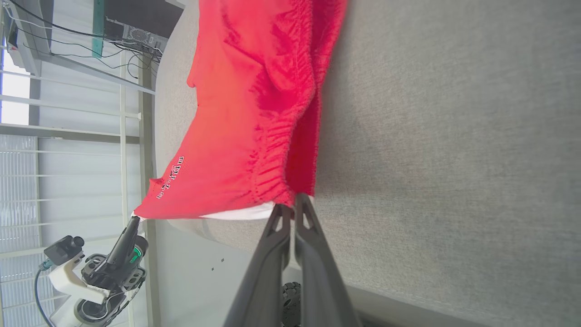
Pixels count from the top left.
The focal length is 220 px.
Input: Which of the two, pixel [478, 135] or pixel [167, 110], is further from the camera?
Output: pixel [167, 110]
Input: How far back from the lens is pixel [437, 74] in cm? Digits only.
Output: 11.8
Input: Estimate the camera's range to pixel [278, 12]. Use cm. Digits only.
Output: 17.2
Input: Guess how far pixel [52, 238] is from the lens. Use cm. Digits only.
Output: 142.2
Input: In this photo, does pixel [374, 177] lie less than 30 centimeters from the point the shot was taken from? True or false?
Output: True.
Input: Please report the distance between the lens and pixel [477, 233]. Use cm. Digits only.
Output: 11.2
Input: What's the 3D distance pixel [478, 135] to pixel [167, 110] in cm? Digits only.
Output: 58.1
